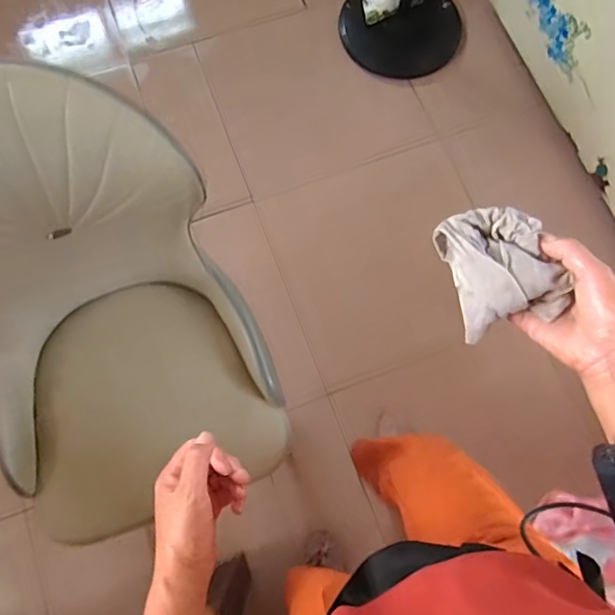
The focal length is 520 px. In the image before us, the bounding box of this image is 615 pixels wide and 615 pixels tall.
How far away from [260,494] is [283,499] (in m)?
0.063

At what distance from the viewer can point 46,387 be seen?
92.1cm

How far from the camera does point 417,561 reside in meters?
0.412

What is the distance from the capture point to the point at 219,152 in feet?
5.422

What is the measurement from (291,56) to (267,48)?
0.084 m

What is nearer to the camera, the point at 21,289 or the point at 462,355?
the point at 21,289

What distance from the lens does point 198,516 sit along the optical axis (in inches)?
16.76

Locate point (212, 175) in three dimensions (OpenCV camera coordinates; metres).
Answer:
(-0.309, -0.429, 1.675)

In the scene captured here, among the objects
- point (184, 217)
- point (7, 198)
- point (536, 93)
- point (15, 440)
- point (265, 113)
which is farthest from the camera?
point (265, 113)

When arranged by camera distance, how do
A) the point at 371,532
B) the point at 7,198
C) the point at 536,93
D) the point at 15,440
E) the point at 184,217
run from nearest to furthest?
the point at 7,198 < the point at 184,217 < the point at 15,440 < the point at 371,532 < the point at 536,93

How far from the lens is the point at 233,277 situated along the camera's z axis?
1416 mm

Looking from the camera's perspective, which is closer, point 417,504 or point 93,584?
point 417,504

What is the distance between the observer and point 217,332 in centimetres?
94.2

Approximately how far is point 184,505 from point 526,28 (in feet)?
5.655

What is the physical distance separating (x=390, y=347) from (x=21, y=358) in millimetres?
1267

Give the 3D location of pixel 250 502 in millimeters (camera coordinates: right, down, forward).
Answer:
(-147, 498, 1319)

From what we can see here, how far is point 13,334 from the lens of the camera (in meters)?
0.882

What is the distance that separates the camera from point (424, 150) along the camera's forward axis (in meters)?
1.675

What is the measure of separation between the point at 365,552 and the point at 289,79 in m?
1.494

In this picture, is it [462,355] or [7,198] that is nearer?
[7,198]

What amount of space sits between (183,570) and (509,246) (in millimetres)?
376

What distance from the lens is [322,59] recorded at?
1727 millimetres

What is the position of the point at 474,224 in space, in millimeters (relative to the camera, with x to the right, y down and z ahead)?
(147, -73, 453)
